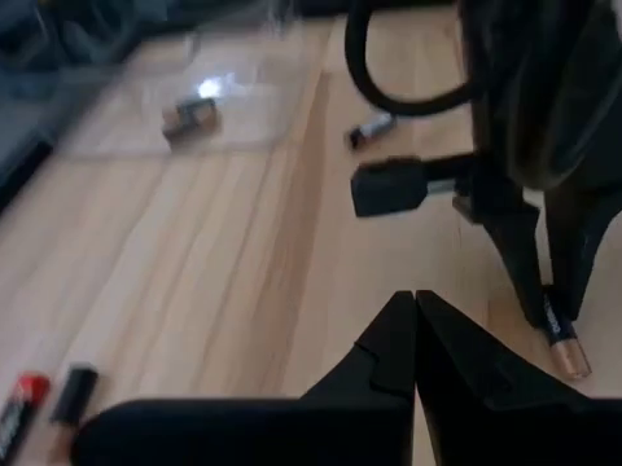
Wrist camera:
Q1. How far must the end effector travel sideways and vertically to aim directly at the red battery at (30,390) (cm)? Use a full sentence.
A1. The end effector points straight at the red battery at (30,390) after shifting 20.0 cm to the left and 10.3 cm down.

Q2. how far forward must the claw go to be level with the red battery at (30,390)
Use cm. Use a full sentence.
A2. Depth-wise, along the approach, the red battery at (30,390) lies in front of the fingers by 9.0 cm.

